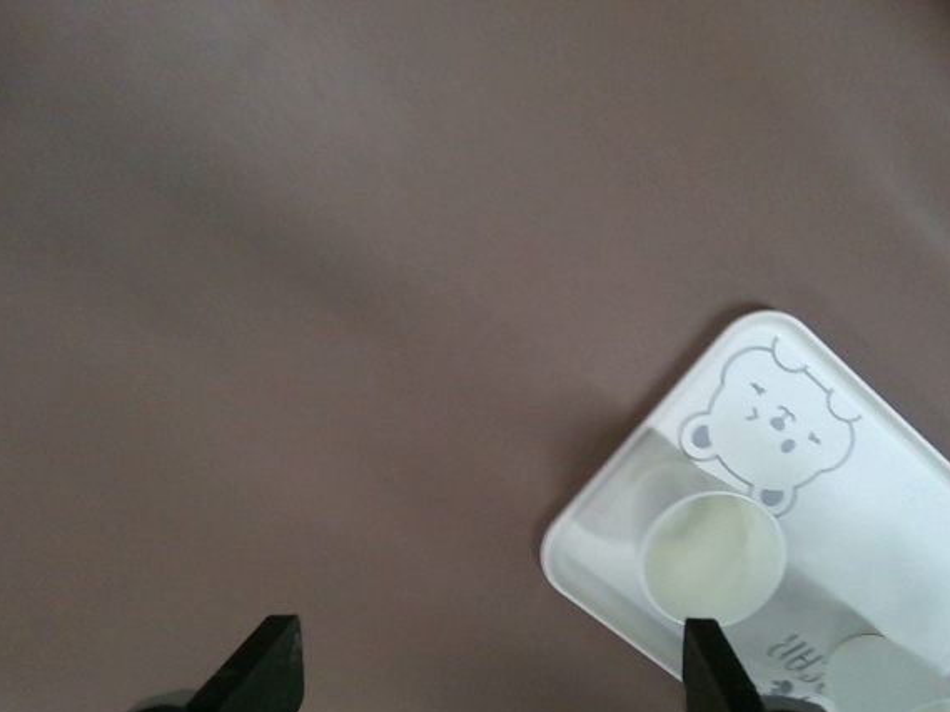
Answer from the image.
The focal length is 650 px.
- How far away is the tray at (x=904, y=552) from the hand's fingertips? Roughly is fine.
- 15 inches
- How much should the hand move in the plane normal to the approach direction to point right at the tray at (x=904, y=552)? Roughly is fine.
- right by 10 inches and down by 2 inches
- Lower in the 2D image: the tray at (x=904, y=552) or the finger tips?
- the finger tips
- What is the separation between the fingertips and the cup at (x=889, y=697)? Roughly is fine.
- 13 inches
